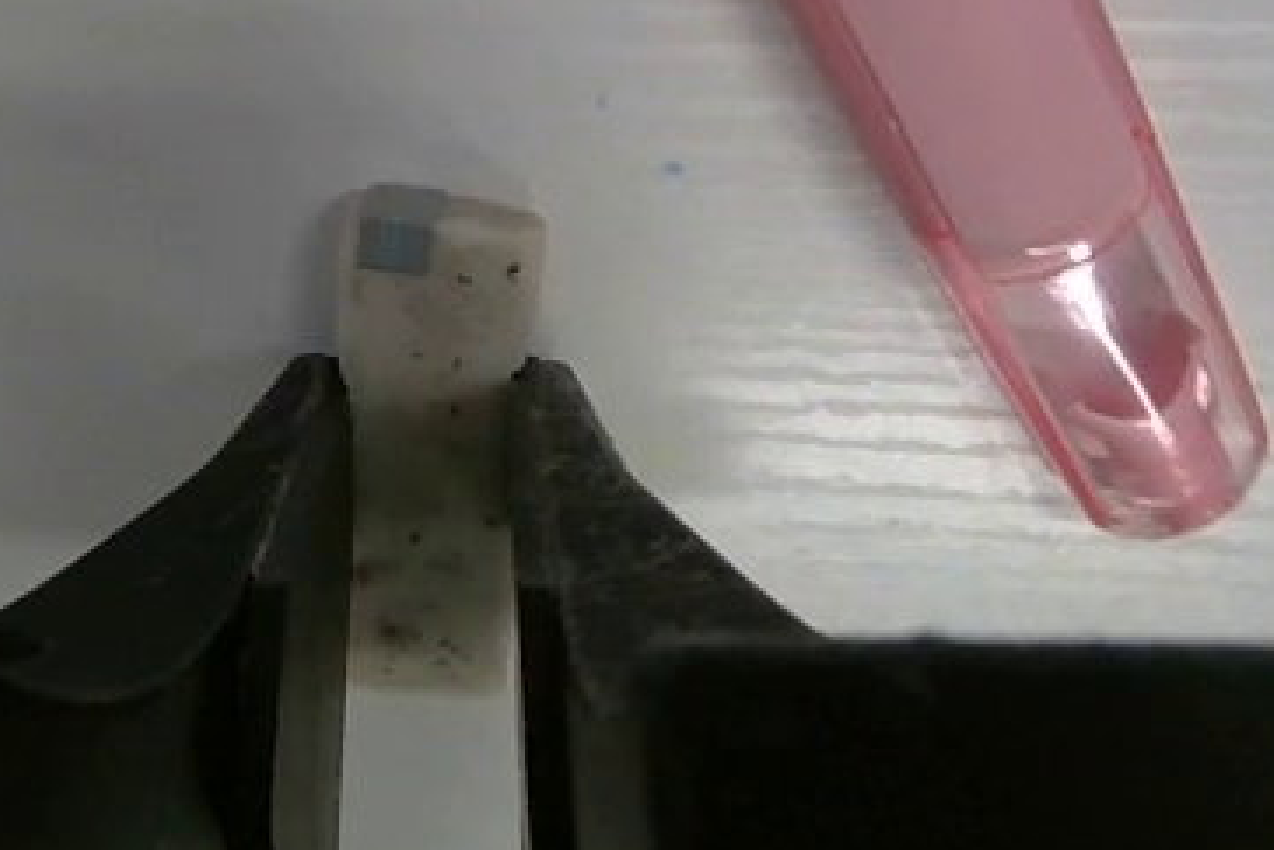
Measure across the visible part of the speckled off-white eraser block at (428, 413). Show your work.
True span ≈ 5.3 cm
Endpoints: (405, 682), (447, 198)
Span in the image = sqrt((447 - 405)^2 + (682 - 198)^2) = 486 px
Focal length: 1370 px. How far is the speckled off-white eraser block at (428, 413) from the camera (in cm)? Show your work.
Distance from the camera = focal length * true span / span in the image = 1370 * 5.3 / 486 = 14.9 cm
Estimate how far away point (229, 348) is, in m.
0.152
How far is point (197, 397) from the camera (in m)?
0.154
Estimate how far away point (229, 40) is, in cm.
14.2
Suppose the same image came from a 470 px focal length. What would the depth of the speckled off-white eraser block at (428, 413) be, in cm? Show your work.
Distance from the camera = focal length * true span / span in the image = 470 * 5.3 / 486 = 5.1 cm
